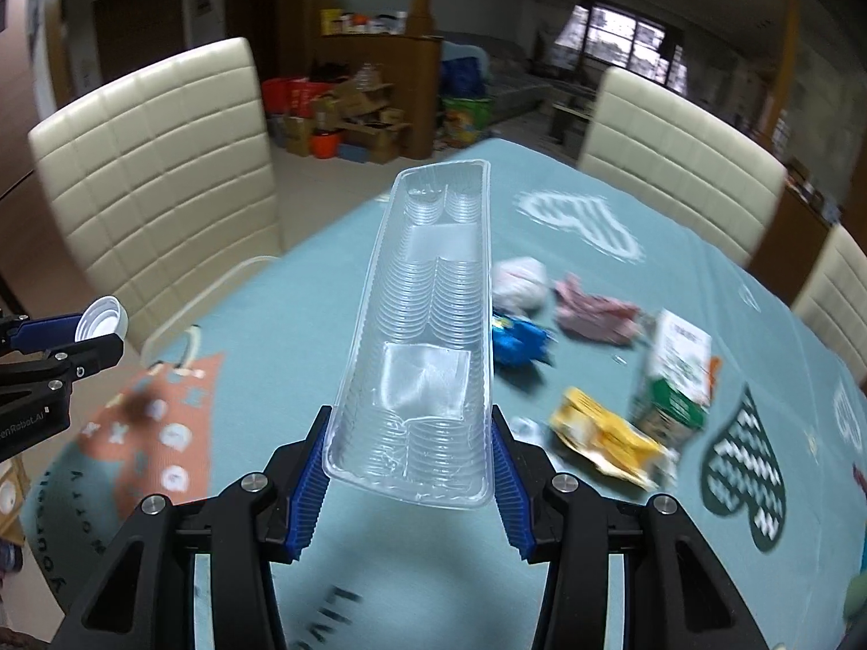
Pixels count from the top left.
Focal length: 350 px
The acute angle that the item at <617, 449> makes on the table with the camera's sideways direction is 34 degrees.
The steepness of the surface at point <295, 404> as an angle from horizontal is 0 degrees.
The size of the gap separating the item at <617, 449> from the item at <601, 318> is 60 millimetres.
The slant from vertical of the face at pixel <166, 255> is 3 degrees.
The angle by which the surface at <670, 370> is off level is 7 degrees.
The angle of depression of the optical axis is 49 degrees.
